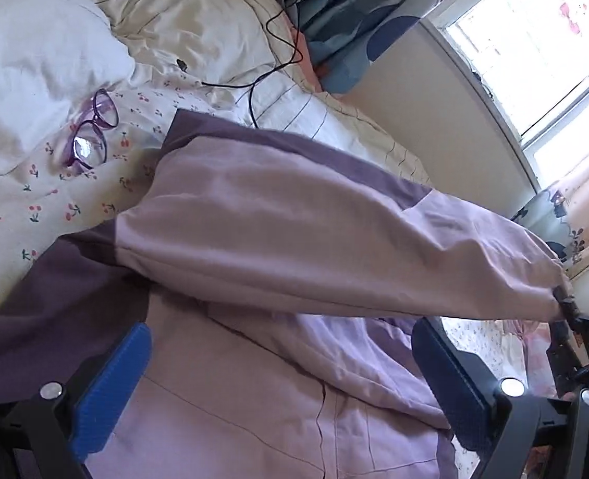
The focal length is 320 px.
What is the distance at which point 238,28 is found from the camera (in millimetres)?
521

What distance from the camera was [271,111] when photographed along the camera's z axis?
0.600m

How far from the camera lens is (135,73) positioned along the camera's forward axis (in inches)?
14.32

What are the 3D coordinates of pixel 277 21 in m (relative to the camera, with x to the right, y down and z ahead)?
(-0.035, -0.500, 0.619)

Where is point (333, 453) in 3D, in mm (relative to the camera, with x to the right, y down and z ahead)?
(36, 185, 234)

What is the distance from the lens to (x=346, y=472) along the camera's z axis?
229 millimetres

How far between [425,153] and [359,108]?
0.971ft

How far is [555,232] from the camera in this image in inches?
41.83

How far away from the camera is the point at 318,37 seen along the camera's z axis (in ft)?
2.579

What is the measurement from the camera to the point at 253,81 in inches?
22.87

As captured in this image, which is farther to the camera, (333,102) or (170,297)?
(333,102)

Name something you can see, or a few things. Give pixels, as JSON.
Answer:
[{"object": "black cable", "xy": [280, 67]}, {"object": "window", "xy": [556, 25]}]

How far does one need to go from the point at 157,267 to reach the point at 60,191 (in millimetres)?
109

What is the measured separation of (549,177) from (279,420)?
1.446 m

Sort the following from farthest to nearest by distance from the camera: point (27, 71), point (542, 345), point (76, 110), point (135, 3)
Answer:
point (542, 345), point (135, 3), point (76, 110), point (27, 71)

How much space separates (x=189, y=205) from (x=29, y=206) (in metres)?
0.119

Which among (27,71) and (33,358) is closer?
(33,358)

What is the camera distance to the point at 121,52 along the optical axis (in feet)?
1.030
